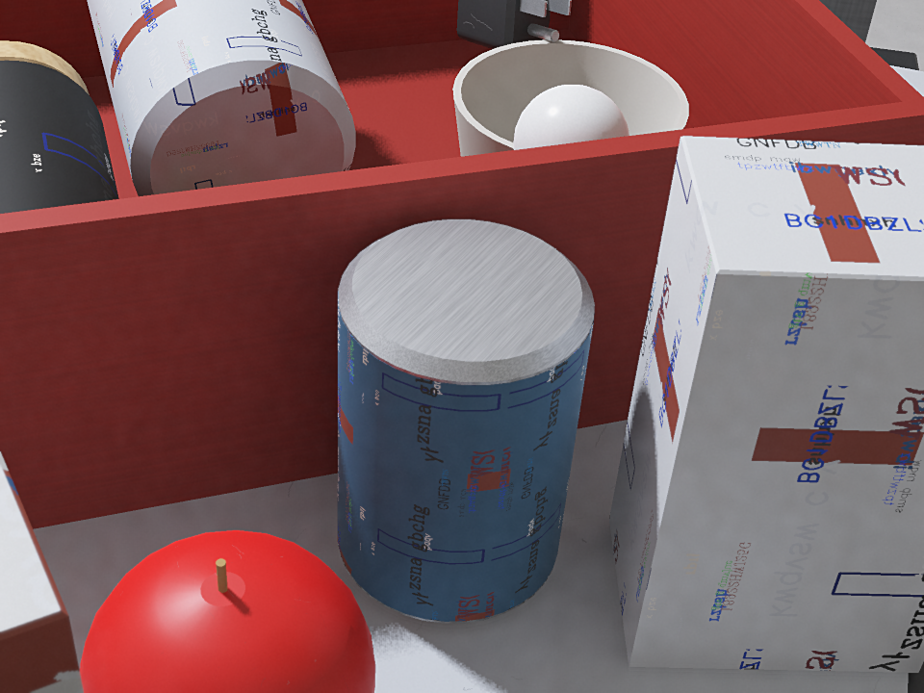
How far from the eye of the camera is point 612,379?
50.3 centimetres

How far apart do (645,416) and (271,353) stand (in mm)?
121

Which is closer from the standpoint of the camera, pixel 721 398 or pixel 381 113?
pixel 721 398

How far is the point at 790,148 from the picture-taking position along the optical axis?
0.377 meters

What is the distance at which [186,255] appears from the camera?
411 millimetres

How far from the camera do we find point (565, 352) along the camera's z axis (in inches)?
15.04

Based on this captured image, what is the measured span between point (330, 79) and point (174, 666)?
24.0cm

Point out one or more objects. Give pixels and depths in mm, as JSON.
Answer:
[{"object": "can", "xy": [457, 415], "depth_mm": 379}]

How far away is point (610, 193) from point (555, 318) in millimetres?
75

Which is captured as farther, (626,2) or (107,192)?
(626,2)

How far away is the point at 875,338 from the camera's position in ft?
1.139

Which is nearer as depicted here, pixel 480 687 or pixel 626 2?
pixel 480 687

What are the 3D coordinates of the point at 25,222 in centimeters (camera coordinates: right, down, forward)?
(-12.3, -3.5, 39.1)

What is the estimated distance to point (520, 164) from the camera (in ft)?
1.408

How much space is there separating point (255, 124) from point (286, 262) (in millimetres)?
90

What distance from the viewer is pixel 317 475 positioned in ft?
1.601

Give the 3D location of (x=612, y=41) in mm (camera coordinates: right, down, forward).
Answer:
(76, -153, 697)

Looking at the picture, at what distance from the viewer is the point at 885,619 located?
1.377 feet
